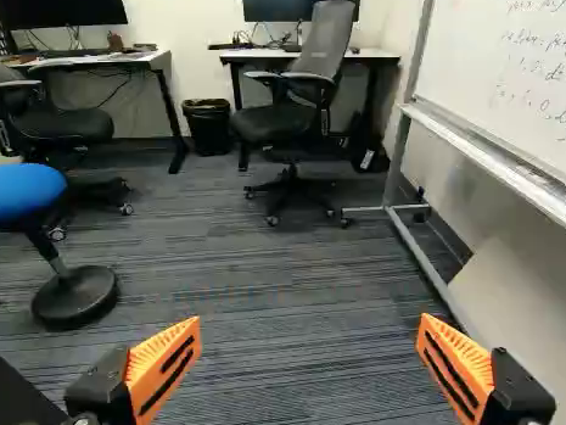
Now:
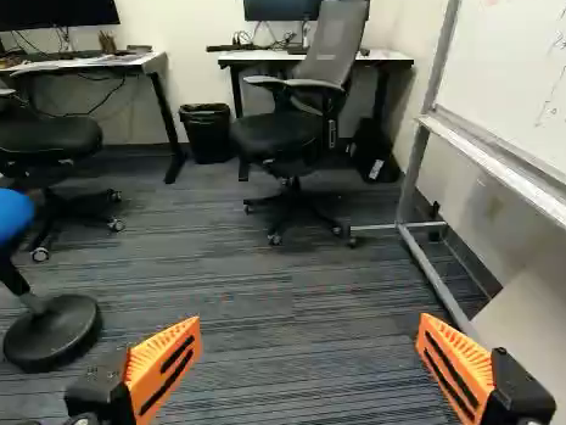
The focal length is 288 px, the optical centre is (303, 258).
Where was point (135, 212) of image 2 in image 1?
[143, 198]
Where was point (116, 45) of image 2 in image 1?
[123, 44]
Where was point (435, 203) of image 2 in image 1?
[420, 189]
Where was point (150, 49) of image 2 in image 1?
[155, 47]
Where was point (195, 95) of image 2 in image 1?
[196, 92]
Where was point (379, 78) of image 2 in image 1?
[369, 75]
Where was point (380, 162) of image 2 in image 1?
[370, 152]
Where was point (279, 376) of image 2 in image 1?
[278, 331]
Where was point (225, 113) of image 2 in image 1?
[225, 108]
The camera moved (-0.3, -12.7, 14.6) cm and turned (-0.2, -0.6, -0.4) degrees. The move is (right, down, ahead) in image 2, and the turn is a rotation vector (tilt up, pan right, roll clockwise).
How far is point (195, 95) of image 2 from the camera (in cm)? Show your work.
In image 1: (196, 92)
Lens distortion: small
Corrected for the turn = (196, 92) rotated by (0.2, 0.6, 0.4) degrees = (200, 91)
Parallax in x = 200 - 195 = 5 px, too small to triangulate
Depth by eye ≈ 230.6 cm
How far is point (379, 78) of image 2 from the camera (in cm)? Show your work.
In image 1: (369, 75)
Lens distortion: small
Corrected for the turn = (369, 75) rotated by (0.2, 0.6, 0.4) degrees = (374, 74)
Parallax in x = 374 - 379 = -5 px, too small to triangulate
Depth by eye ≈ 222.3 cm
